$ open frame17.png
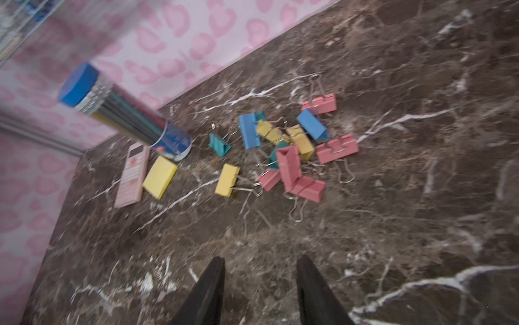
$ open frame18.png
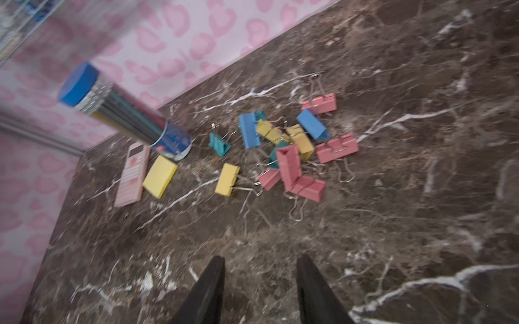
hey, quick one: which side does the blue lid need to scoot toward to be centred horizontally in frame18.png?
right
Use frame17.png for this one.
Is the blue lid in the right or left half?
left
